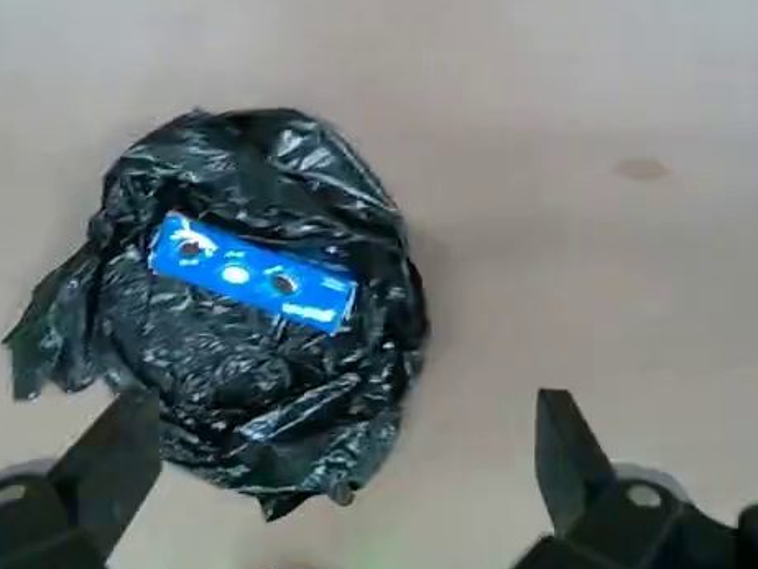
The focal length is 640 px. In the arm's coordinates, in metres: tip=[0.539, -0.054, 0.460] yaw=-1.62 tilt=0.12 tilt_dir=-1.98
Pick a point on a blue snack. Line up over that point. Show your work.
Blue snack: pixel (252, 273)
Going straight down, the gripper lands at: (333, 168)
Gap right in the picture ≈ -0.073 m
Gap up in the picture ≈ -0.089 m
Picture right, in the arm's axes = (cos(yaw), sin(yaw)) = (cos(-1.62), sin(-1.62)) = (-0.049, -0.999)
Picture up, in the arm's axes = (-sin(yaw), cos(yaw)) = (0.999, -0.049)
Move = gap right × picture right + gap up × picture up = -0.073 × (-0.049, -0.999) + (-0.089) × (0.999, -0.049) = (-0.085, 0.077) m
Goal = tip + move = (0.539, -0.054) + (-0.085, 0.077) = (0.454, 0.023) m
Distance to move = √((-0.085)² + 0.077²) = 0.115 m
Lined up already (within 0.02 m)? 0.115 ≥ 0.02, so no
